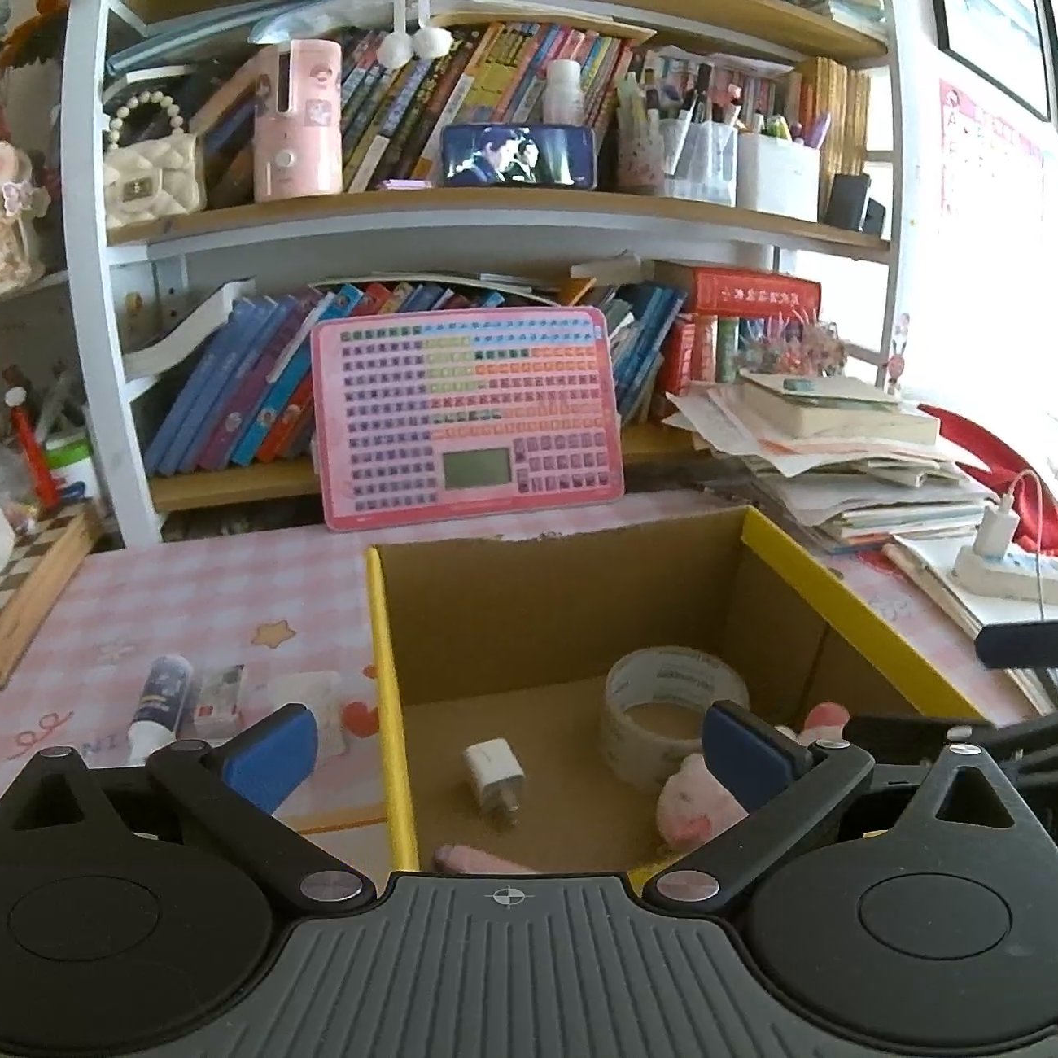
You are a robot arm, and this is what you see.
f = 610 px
If a depth image from this camera shows near things brighter, would the pink plush at x=693, y=802 appear brighter than the pink key-grid tablet at x=469, y=424?
A. no
B. yes

B. yes

Rotating the picture 90 degrees counterclockwise, which would sit farther right, the card at x=219, y=701 or the pink key-grid tablet at x=469, y=424?
A. the pink key-grid tablet
B. the card

B. the card

Does the pink key-grid tablet at x=469, y=424 fall short of being as far from the camera as the tape roll at x=632, y=733?
A. yes
B. no

B. no

Suppose the pink key-grid tablet at x=469, y=424 stays put and the card at x=219, y=701 gets nudged away from it. Seen from the camera, does the card at x=219, y=701 slide right or left?
A. right
B. left

B. left

If a tracker's offset is estimated x minus true x (rightward positive), and it put the estimate on the white packet at x=327, y=701 when the truth was the pink plush at x=693, y=802, is the offset positive or negative?
A. negative
B. positive

A. negative

